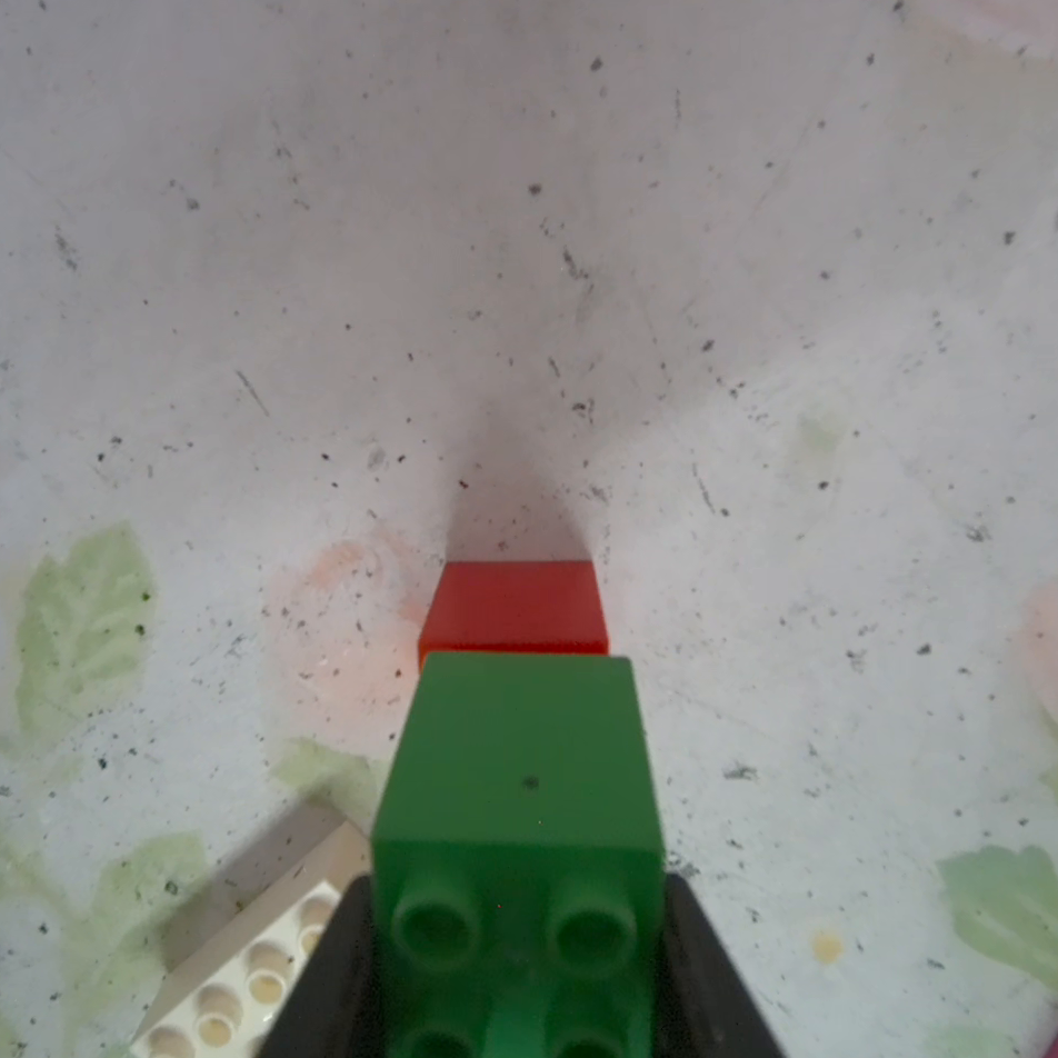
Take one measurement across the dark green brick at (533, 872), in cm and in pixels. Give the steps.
Physical span ≈ 3.1 cm
Edge pixels: (375, 868), (661, 876)
Span in pixels = √((661 - 375)² + (876 - 868)²) = 286 px
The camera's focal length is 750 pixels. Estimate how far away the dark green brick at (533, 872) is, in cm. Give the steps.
Depth = focal length · physical span / span in pixels = 750 · 3.1 / 286 = 8.1 cm
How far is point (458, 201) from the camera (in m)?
0.144
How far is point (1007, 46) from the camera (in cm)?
13.6
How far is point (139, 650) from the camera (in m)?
0.166
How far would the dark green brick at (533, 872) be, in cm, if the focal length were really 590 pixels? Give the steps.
Depth = focal length · physical span / span in pixels = 590 · 3.1 / 286 = 6.4 cm
